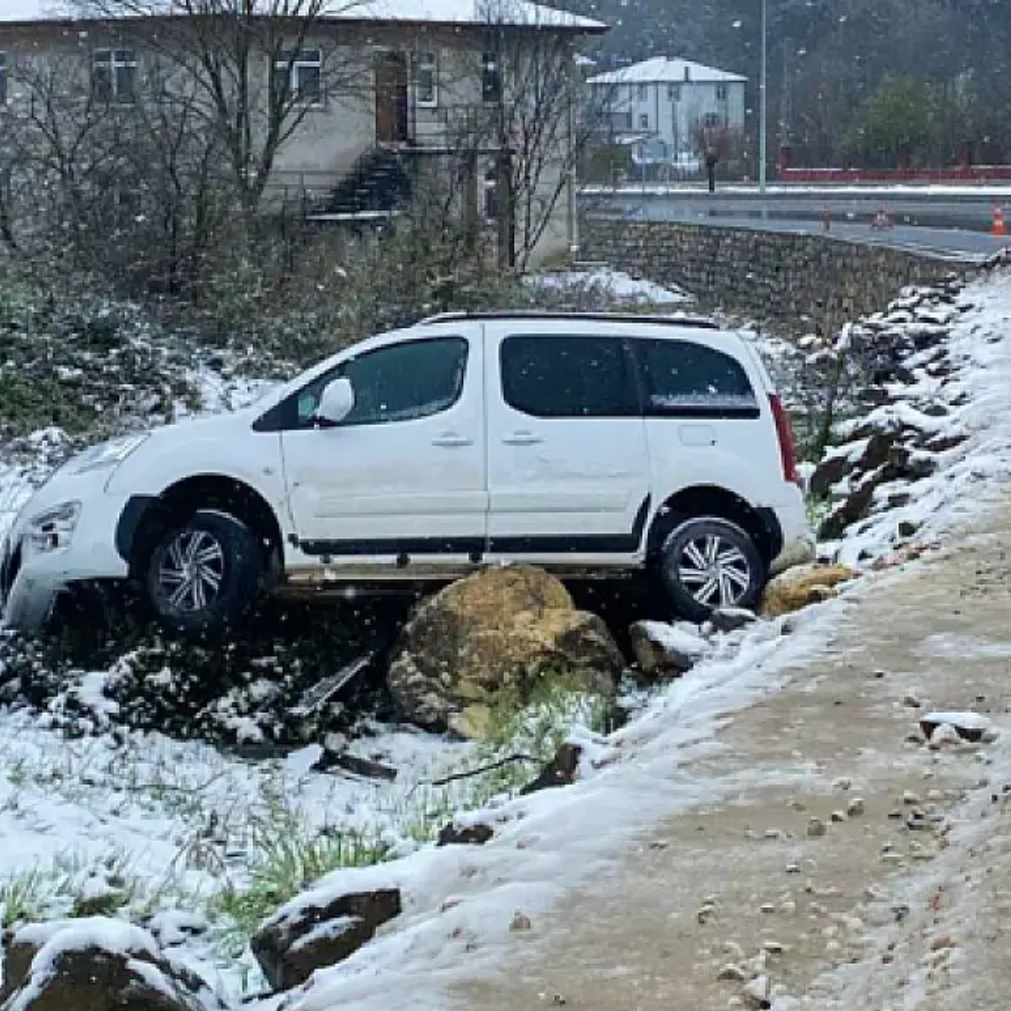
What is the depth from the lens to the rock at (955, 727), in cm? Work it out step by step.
Edge pixels: (918, 725), (990, 728)
Physical size across the view: about 25.3 cm
Size in pixels = sqrt((990 - 918)^2 + (728 - 725)^2) = 72 px
Focal length: about 2200 px
Depth = focal length * physical size / size in pixels = 2200 * 25.3 / 72 = 773.1 cm
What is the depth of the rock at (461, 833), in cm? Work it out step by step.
Edge pixels: (437, 835), (494, 832)
Physical size across the view: about 19.0 cm
Size in pixels = sqrt((494 - 437)^2 + (835 - 832)^2) = 57 px
Depth = focal length * physical size / size in pixels = 2200 * 19.0 / 57 = 733.3 cm
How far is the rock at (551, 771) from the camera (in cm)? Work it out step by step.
Edge pixels: (570, 742), (524, 794)
Physical size across the view: about 25.4 cm
Size in pixels = sqrt((570 - 524)^2 + (794 - 742)^2) = 69 px
Depth = focal length * physical size / size in pixels = 2200 * 25.4 / 69 = 809.9 cm
